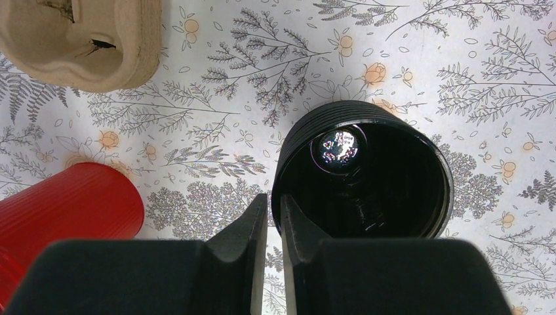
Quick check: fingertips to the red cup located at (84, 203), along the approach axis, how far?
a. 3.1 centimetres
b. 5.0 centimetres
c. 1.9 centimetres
b.
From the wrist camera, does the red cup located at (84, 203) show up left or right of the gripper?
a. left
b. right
a.
